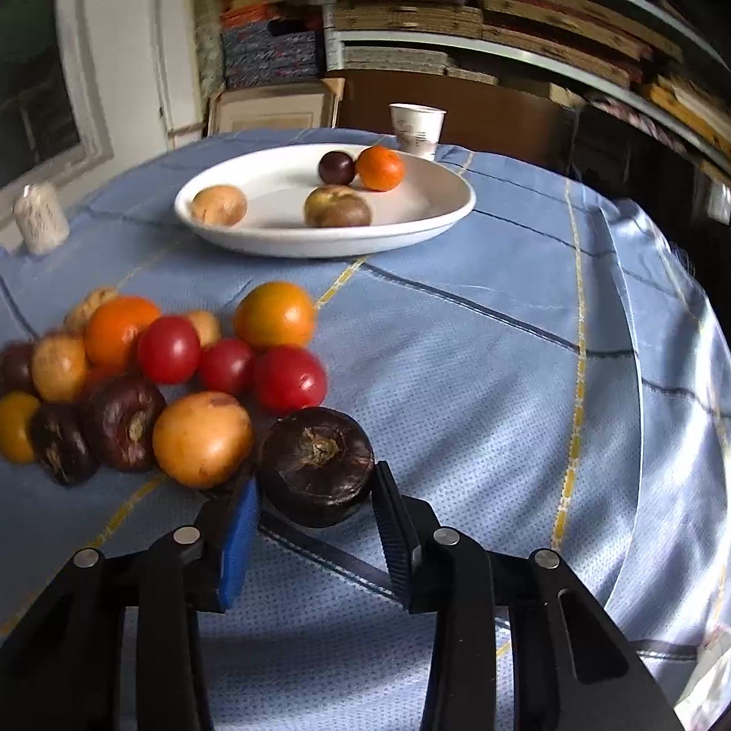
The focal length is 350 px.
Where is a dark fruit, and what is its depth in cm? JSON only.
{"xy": [316, 473], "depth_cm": 10.7}
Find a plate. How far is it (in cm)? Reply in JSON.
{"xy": [451, 219], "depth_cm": 19.6}
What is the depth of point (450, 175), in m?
0.268
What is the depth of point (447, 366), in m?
0.165
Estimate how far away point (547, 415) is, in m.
0.141
